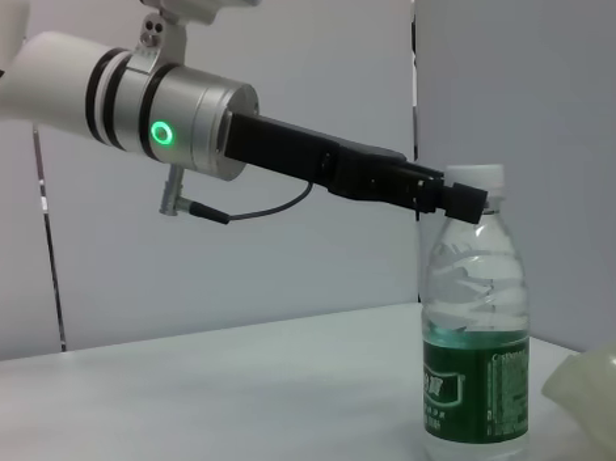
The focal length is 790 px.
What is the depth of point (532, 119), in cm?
72.8
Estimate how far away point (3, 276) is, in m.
0.768
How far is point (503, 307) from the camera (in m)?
0.418
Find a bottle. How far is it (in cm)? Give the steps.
Location: (473, 284)
Edges: (423, 329), (527, 329)
Size in pixels = 527 − 423 = 104 px
Actual size ≈ 5.5 cm
Distance from the camera = focal length × actual size / size in pixels = 790 × 5.5 / 104 = 41.8 cm
